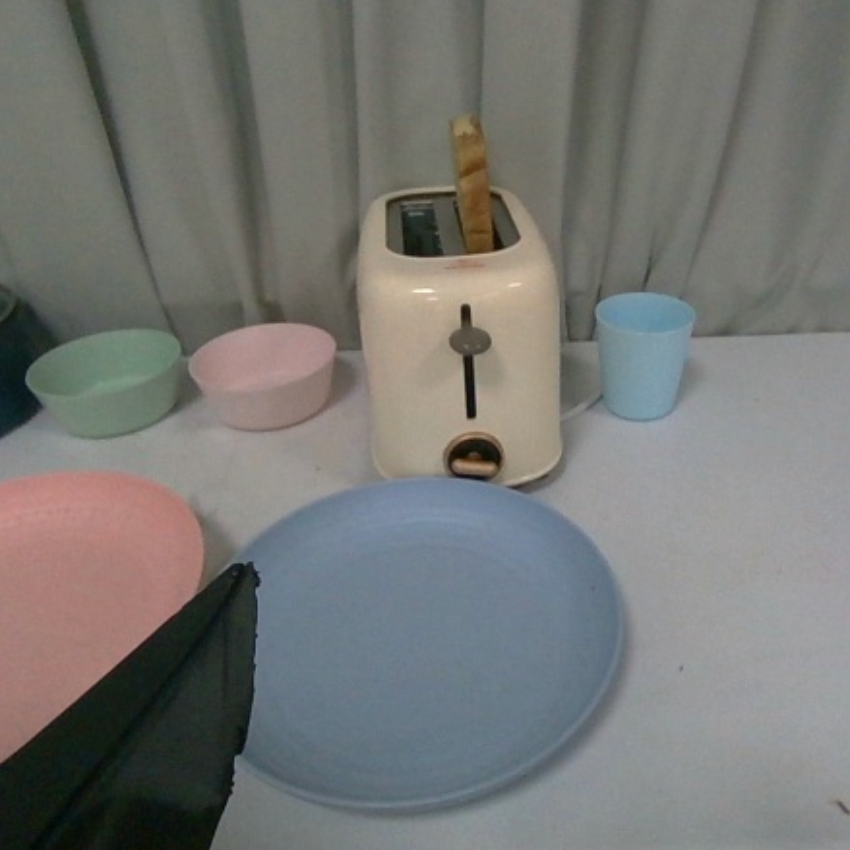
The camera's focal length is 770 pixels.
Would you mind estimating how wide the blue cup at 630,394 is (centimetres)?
Somewhere near 7 cm.
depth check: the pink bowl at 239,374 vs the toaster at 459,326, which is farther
the pink bowl
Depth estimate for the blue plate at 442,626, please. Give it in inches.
Somewhere near 17 in.
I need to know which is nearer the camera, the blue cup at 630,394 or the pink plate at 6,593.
The pink plate is closer to the camera.
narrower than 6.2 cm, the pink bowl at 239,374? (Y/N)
N
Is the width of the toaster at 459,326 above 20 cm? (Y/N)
N
